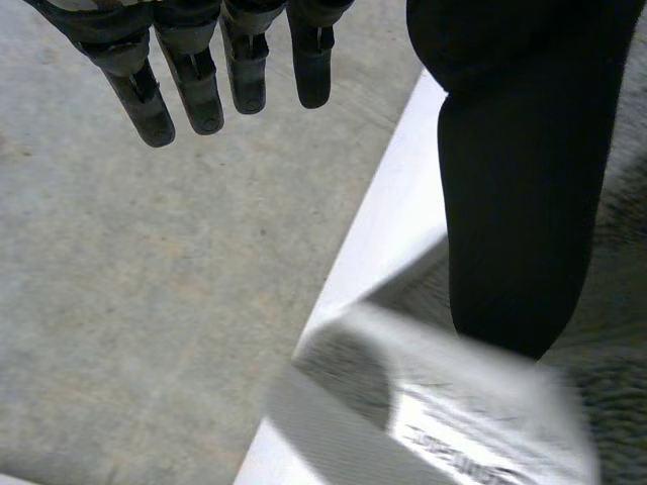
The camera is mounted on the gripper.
<question>What depth does the camera see point [117, 352] at, in cm?</question>
<answer>46.1</answer>
<question>Is the separation between point [284, 294] and the camera under 100 centimeters?</question>
<answer>Yep.</answer>
<question>how far away is point [260, 307] from the camera in this shot
Answer in cm.</question>
<answer>50.0</answer>
<question>What's the camera depth reading for point [83, 384], in cm?</question>
<answer>45.3</answer>
<question>does the camera sit more than 60 centimeters from point [7, 340]</question>
<answer>Nope.</answer>
